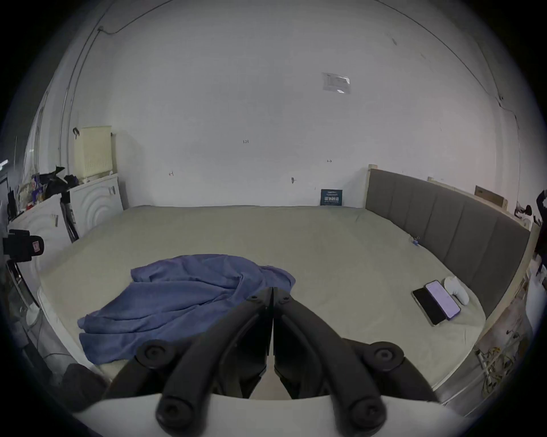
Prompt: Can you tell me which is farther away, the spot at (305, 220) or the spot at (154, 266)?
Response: the spot at (305, 220)

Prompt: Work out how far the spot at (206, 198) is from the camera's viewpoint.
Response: 1189mm

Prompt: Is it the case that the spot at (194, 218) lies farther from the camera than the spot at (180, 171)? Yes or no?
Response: no

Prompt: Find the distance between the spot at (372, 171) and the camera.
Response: 1006mm

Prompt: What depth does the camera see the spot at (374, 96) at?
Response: 879mm

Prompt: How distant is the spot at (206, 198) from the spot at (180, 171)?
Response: 312mm

